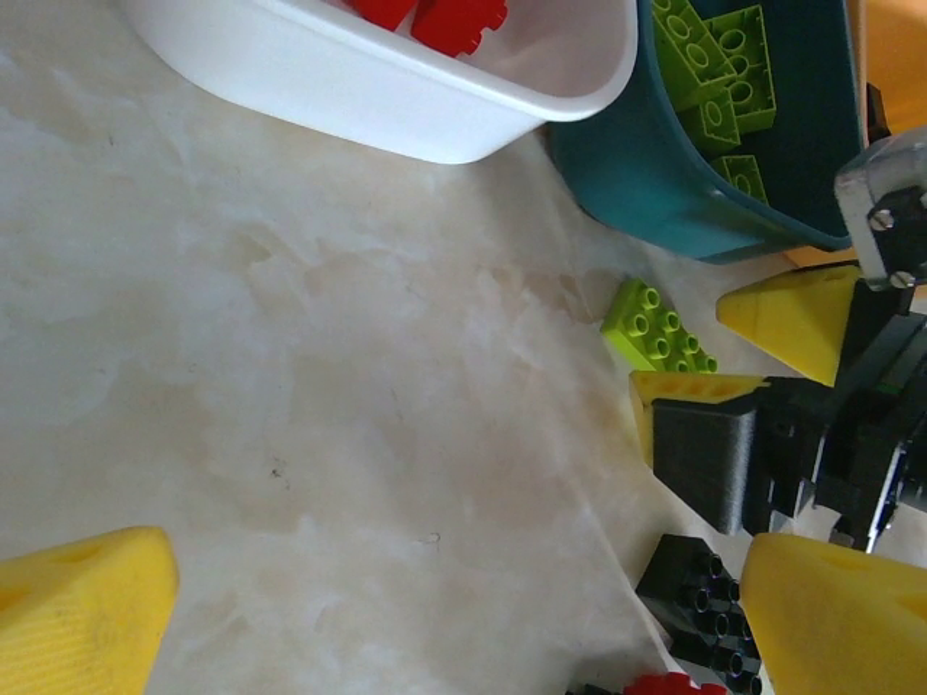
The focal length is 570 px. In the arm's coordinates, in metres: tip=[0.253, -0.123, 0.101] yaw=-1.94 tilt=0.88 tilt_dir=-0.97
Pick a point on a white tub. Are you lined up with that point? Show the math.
White tub: at (300, 61)
Going straight down, the gripper lands at: (284, 528)
Error right in the picture: about -0.021 m, ignoring height (the point only appears right of the landing spot because of the viewpoint)
Error up in the picture: about 0.117 m
Picture right, in the arm's axes = (cos(yaw), sin(yaw)) = (cos(-1.94), sin(-1.94)) = (-0.361, -0.933)
Picture up, in the arm's axes = (-sin(yaw), cos(yaw)) = (0.933, -0.361)
Move = error right * picture right + error up * picture up = -0.021 * (-0.361, -0.933) + 0.117 * (0.933, -0.361) = (0.117, -0.023) m
Goal = tip + move = (0.253, -0.123) + (0.117, -0.023) = (0.370, -0.146) m
Distance to move = sqrt(0.117^2 + (-0.023)^2) = 0.119 m
Lined up (within 0.02 m)? 0.119 >= 0.02, so no
